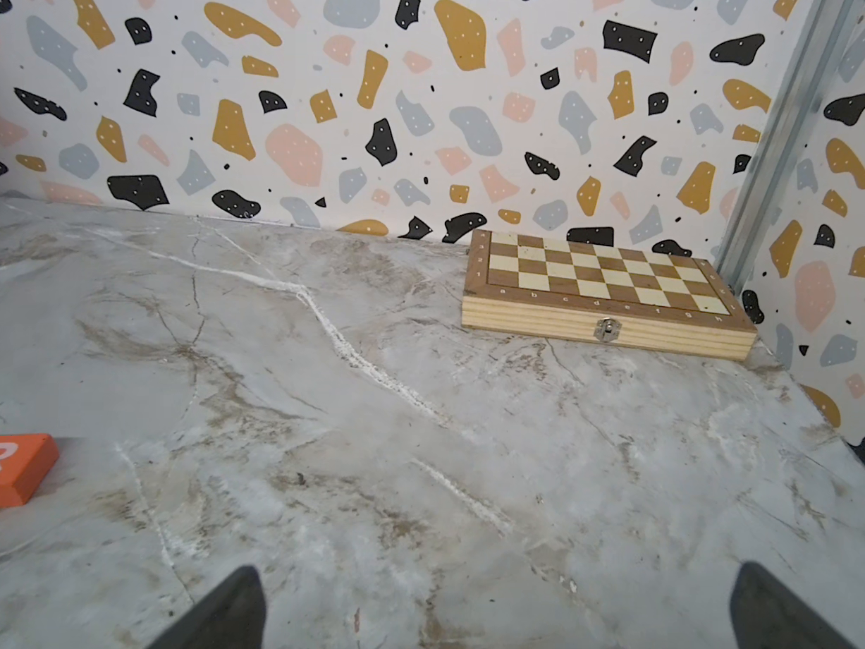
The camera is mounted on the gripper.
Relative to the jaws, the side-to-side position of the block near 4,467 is 23 cm left.
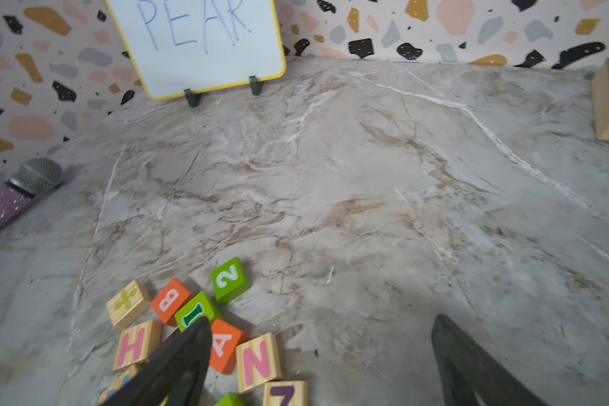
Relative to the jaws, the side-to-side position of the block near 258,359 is 5 cm left.
